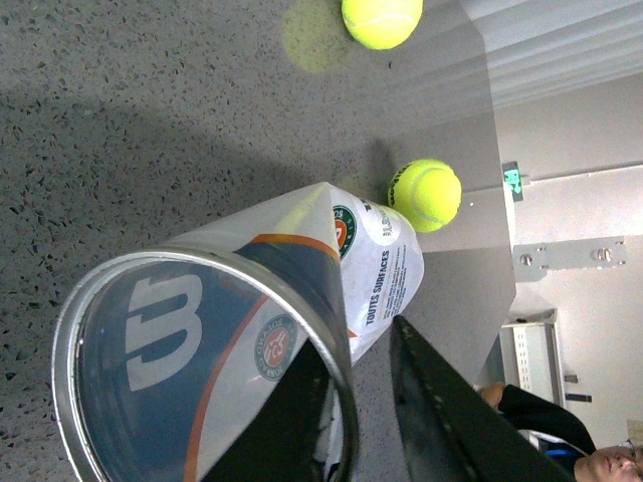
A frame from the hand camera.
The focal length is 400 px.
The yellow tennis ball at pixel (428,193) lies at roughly 34.2 cm from the camera.
